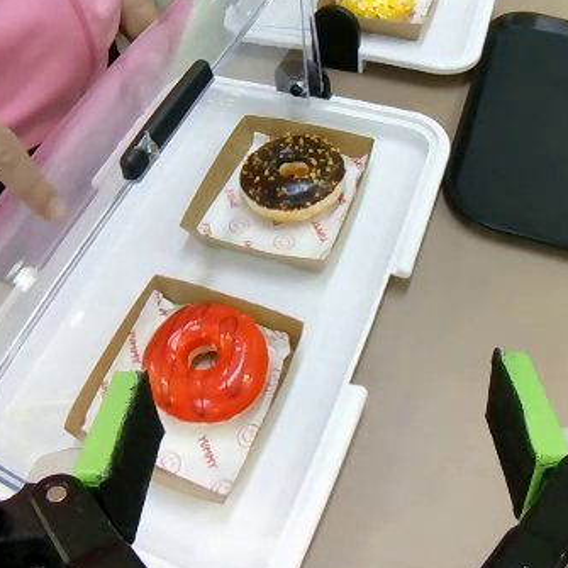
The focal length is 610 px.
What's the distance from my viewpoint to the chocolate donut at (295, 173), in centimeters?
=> 53.6 cm
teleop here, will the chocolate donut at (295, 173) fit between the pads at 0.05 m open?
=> no
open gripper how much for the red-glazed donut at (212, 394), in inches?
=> 3.5 in
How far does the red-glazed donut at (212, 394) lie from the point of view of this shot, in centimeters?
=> 40.4 cm
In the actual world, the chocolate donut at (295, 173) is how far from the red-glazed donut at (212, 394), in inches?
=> 8.5 in
